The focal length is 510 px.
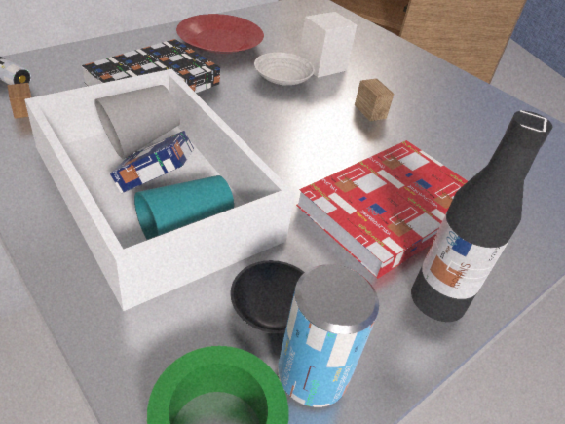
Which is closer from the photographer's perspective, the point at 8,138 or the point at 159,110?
the point at 159,110

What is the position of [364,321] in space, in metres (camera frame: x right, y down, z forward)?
(0.061, 0.081, 0.383)

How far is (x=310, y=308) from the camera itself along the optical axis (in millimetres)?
385

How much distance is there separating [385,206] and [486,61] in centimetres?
120.0

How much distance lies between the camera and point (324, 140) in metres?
0.761

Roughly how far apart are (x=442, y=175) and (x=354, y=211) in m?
0.155

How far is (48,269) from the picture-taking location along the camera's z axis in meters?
0.528

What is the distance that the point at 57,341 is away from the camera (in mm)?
471

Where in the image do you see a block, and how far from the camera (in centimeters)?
(18, 98), 69.1 centimeters

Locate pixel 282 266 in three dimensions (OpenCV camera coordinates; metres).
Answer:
(0.000, 0.058, 0.545)

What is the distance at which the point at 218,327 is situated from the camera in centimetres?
50.4

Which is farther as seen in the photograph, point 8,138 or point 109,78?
point 109,78

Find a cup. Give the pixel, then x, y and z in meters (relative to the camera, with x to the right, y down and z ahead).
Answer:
(137,117), at (-0.175, -0.114, 0.607)

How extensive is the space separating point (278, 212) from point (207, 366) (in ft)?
0.627

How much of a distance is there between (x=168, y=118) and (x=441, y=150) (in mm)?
413

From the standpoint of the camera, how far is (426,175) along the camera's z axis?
683 millimetres

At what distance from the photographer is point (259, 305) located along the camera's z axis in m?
0.525

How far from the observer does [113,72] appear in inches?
30.41

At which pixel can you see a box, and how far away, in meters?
[152,162], 0.569 meters

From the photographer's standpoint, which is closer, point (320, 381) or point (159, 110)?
point (320, 381)
